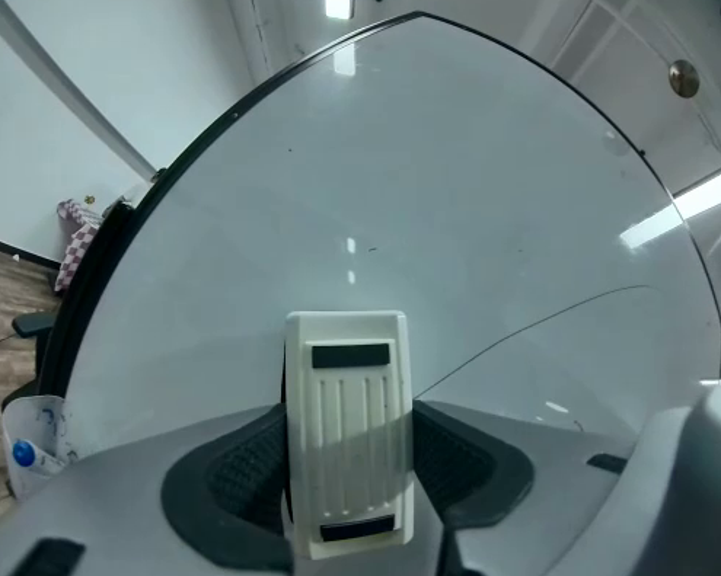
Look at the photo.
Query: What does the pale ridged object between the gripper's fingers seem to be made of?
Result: It seems to be made of hard plastic.
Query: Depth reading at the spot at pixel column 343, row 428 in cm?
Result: Roughly 8.0 centimeters.
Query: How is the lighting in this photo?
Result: Bright overhead lights, with reflections on the glossy surface
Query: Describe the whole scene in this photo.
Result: A gripper with dark textured fingers is around a pale, ridged rectangular object with two black strips on it. Behind it is a large, glossy white surface with a dark edge, with a thin dark curved line across it. Past the edge on the left are a white wall, some wood-look floor and a few items, including a checkered one.
